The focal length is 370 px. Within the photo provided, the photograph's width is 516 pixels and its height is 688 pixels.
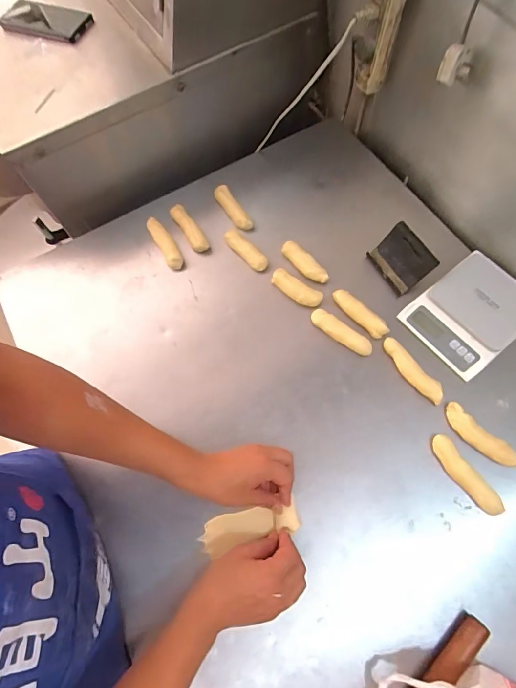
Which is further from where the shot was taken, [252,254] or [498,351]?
[252,254]

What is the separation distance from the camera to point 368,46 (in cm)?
63.9

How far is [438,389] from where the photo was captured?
571 millimetres

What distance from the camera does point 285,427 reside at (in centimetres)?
57.8

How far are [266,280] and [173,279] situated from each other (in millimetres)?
173

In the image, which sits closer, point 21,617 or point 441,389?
point 21,617

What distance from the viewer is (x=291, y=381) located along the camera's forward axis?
608 millimetres

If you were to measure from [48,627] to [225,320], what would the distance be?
452 mm

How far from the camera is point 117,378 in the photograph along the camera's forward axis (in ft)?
1.991

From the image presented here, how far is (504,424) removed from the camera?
22.02 inches

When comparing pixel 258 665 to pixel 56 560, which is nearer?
pixel 56 560

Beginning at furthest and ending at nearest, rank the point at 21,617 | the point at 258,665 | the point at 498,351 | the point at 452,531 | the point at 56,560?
the point at 498,351, the point at 452,531, the point at 258,665, the point at 56,560, the point at 21,617

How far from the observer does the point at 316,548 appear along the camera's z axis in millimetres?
515

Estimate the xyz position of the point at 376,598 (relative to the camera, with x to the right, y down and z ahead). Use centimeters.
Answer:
(15.6, 33.7, 49.3)

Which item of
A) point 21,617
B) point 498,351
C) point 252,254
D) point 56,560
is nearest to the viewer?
point 21,617

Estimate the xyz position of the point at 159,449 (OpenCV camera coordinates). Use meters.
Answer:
(-0.114, 0.122, 0.429)

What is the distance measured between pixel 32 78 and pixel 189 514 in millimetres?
776

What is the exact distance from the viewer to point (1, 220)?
3.285 ft

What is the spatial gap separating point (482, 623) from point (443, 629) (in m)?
0.047

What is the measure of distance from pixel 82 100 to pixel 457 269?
2.227 ft

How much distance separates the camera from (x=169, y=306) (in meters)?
0.660

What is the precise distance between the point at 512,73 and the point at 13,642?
84.2 cm

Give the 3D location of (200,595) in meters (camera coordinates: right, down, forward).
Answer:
(-0.064, 0.279, 0.413)
